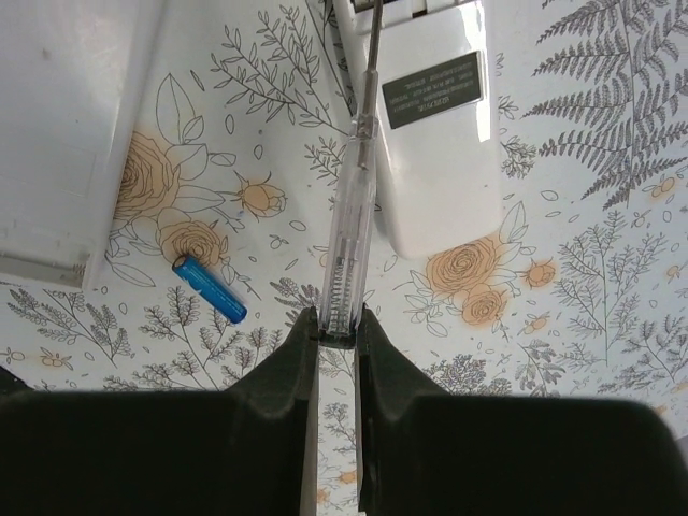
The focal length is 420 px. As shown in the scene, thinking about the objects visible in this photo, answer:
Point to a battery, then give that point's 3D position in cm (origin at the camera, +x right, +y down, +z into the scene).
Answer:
[210, 288], at (-6.2, 1.2, 19.5)

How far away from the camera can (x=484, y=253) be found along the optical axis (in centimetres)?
23.3

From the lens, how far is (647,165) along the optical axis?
0.223 m

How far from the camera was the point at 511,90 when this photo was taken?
0.597 feet

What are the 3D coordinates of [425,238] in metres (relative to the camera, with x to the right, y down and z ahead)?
(0.037, -0.011, 0.195)

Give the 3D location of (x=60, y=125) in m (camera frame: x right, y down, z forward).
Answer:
(-0.092, -0.045, 0.135)

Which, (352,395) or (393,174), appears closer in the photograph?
(393,174)

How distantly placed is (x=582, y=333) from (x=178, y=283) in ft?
0.889

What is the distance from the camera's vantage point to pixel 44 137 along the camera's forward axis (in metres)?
0.136

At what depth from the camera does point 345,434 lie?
30.5 centimetres

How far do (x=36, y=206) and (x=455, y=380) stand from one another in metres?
0.260

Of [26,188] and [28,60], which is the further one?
[26,188]

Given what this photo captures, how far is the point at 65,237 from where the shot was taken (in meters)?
0.158

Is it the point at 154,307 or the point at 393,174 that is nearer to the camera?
the point at 393,174

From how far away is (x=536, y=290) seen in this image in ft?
0.858

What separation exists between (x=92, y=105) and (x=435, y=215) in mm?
137

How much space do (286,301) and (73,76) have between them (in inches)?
5.21

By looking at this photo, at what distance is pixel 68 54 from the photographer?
12.5 cm
